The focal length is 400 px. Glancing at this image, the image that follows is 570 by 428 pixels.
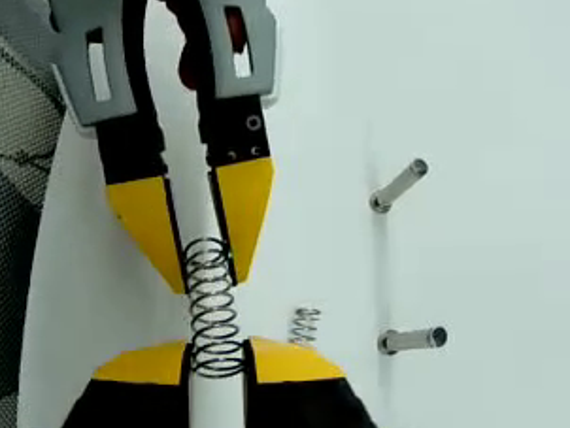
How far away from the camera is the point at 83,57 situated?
0.12 meters

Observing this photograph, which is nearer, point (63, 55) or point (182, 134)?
point (63, 55)

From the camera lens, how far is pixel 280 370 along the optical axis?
0.10 metres

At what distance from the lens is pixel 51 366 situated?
0.20 metres

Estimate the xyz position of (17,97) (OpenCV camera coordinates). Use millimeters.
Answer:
(-192, -81, 233)

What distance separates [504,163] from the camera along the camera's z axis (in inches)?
12.74

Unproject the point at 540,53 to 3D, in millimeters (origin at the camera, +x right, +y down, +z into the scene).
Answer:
(341, -185, 409)

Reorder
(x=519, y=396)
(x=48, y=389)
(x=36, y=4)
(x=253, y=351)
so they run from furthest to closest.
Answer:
(x=519, y=396) > (x=36, y=4) > (x=48, y=389) > (x=253, y=351)

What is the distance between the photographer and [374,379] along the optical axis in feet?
0.78

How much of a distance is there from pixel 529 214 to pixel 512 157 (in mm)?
55

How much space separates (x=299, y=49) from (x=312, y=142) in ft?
0.29

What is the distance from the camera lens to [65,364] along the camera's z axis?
19.8cm

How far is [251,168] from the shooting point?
13.7cm

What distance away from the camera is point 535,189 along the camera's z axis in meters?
0.32

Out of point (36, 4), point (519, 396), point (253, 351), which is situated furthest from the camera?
point (519, 396)

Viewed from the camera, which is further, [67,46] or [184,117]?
[184,117]

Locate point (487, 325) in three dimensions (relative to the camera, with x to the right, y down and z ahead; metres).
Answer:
(0.155, 0.088, 0.268)

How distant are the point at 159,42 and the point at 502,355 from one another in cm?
36.8

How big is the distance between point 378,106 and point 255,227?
20.9 cm

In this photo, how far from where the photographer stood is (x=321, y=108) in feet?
0.97

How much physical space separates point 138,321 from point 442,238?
0.21 metres

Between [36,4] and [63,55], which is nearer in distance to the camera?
[63,55]

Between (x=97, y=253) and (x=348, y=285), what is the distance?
159 mm
